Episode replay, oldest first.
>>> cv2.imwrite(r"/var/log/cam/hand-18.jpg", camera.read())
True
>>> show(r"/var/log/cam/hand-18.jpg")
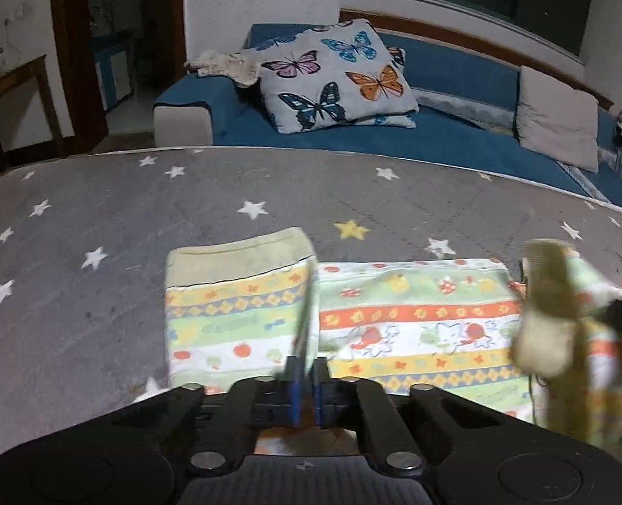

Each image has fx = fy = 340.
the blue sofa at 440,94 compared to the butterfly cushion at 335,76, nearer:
The butterfly cushion.
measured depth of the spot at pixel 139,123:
207.7 centimeters.
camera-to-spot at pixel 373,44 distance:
119.5 centimeters.
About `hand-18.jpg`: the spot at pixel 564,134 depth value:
132.3 centimeters.
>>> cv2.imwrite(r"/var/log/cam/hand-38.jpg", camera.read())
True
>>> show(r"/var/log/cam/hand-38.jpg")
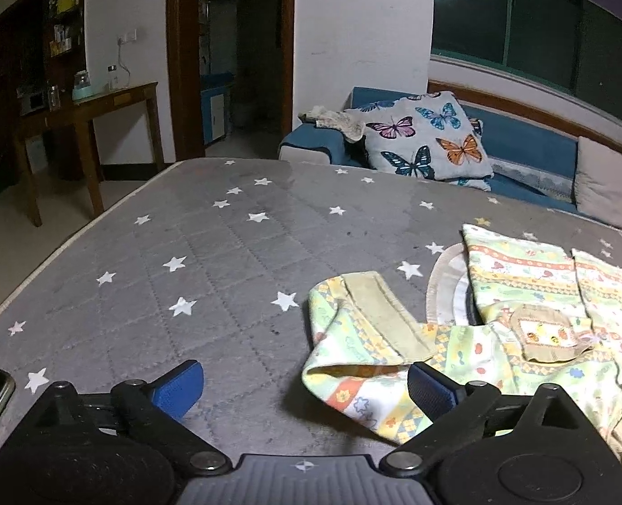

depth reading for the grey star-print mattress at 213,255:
34.2 centimeters.
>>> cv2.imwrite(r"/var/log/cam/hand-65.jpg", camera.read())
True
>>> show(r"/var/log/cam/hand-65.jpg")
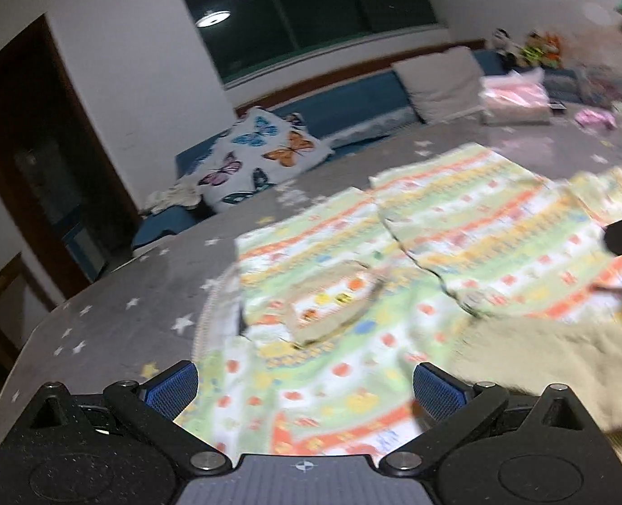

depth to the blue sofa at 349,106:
176.6 centimeters.
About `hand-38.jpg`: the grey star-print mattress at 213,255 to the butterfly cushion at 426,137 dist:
133.0 centimeters.
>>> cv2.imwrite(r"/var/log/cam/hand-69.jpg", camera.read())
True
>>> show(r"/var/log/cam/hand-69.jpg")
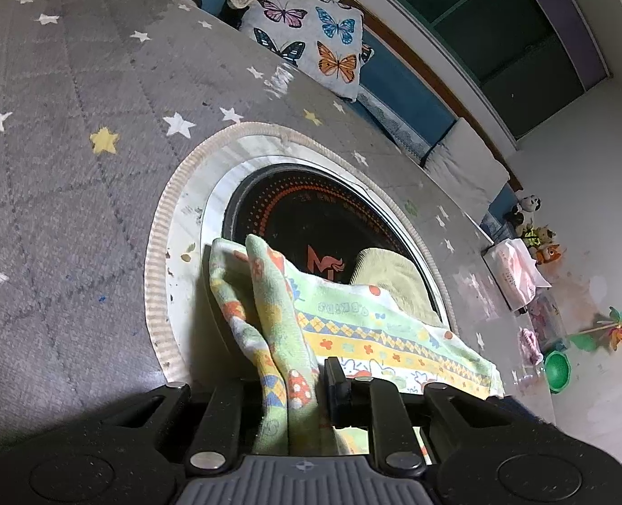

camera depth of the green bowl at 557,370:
150.6 centimeters.
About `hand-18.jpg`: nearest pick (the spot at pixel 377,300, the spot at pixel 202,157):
The spot at pixel 377,300.
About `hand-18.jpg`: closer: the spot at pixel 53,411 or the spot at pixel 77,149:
The spot at pixel 53,411.
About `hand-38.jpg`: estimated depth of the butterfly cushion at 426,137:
139.6 centimeters.
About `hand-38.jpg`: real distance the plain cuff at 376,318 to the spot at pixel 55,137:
372.1 centimeters.
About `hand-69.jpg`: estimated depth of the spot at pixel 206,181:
20.4 centimeters.
